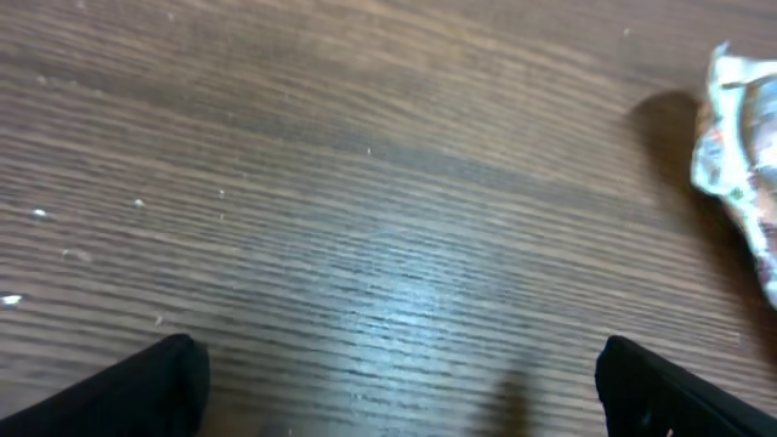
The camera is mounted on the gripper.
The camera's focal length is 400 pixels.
Input: Compute the distance from the fingertips to the tissue packet. Answer in centimetres. Number only.
Output: 16.3
